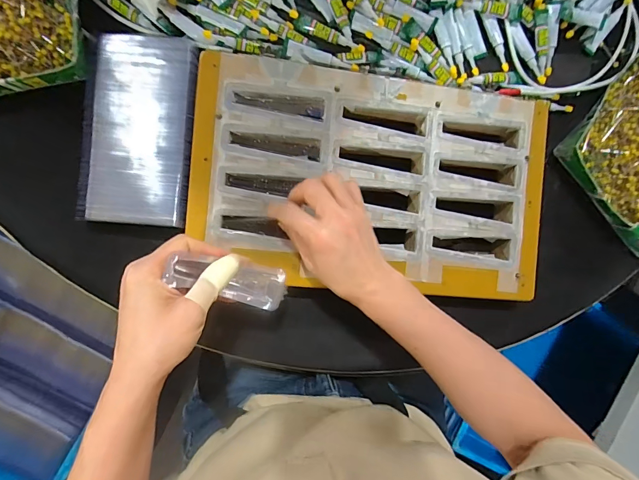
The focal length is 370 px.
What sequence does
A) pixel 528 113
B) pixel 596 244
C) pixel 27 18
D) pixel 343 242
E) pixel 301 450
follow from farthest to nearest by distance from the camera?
pixel 596 244
pixel 528 113
pixel 27 18
pixel 343 242
pixel 301 450

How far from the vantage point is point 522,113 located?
42.1cm

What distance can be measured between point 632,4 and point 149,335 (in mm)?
683

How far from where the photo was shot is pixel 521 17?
456mm

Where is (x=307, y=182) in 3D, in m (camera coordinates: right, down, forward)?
(-0.011, -0.052, 0.328)

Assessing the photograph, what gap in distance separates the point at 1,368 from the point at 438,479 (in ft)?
2.10

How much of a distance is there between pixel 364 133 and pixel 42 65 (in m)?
0.33

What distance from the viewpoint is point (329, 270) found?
12.76 inches

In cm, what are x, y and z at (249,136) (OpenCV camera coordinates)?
(-7.2, -10.6, 37.6)

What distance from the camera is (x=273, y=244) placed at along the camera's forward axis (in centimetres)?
37.6

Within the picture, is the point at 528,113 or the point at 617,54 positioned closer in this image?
the point at 528,113

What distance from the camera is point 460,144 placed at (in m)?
0.41

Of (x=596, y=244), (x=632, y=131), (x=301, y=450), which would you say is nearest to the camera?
(x=301, y=450)

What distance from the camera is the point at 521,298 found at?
41.7cm

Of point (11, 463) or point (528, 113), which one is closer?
point (528, 113)

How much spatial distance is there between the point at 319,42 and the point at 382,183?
17.9 cm

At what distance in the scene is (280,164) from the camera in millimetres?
372

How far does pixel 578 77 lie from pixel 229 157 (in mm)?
450

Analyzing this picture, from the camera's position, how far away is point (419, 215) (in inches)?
15.68

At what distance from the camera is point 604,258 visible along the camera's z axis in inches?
20.84

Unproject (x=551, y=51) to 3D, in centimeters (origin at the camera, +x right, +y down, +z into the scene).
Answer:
(29.0, -23.5, 45.7)

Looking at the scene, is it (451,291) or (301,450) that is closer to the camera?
(301,450)

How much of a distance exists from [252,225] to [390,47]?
263mm
